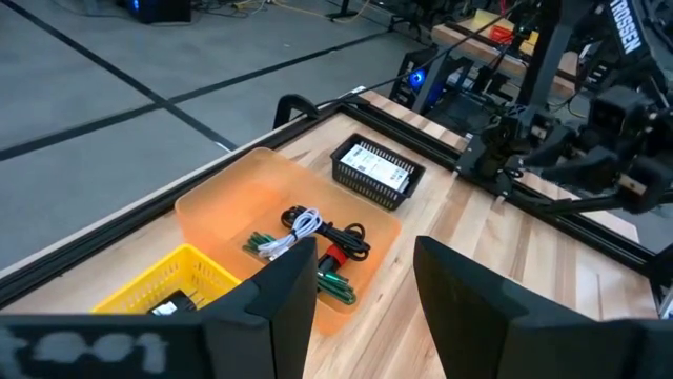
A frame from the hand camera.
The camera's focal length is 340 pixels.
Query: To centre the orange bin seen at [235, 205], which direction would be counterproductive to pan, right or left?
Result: Right.
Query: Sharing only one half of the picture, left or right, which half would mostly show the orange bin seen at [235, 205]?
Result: Left.
